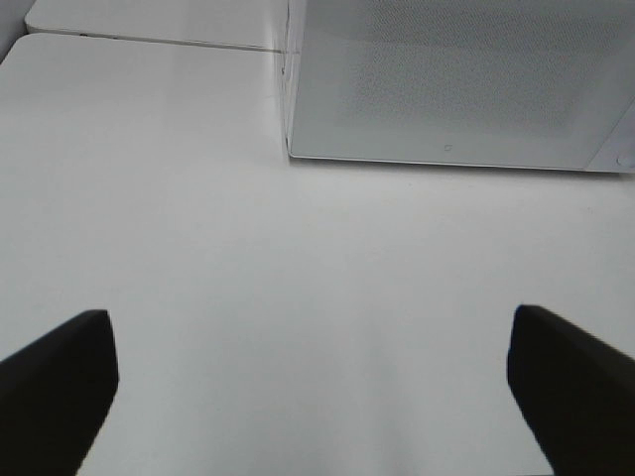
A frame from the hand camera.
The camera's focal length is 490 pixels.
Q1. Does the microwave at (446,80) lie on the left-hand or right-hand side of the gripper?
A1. Right, that's it.

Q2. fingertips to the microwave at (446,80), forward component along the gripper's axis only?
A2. That'd be 0.391 metres.

